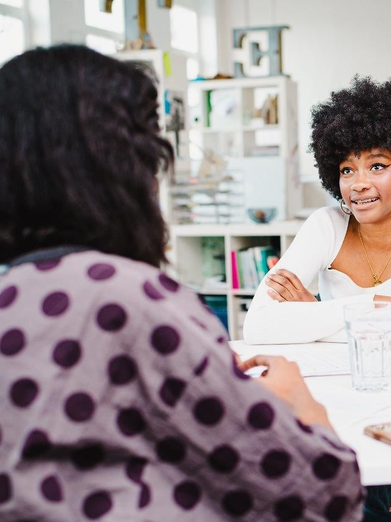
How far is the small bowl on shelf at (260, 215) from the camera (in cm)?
405.1
